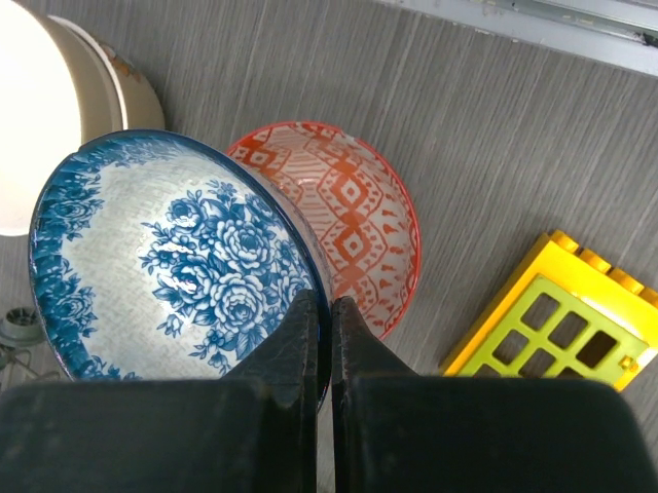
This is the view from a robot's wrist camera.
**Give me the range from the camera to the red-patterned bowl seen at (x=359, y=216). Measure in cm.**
19.0 centimeters

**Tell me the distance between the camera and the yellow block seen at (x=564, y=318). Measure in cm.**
19.7 centimeters

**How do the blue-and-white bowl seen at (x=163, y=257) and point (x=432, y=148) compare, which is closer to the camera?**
the blue-and-white bowl seen at (x=163, y=257)

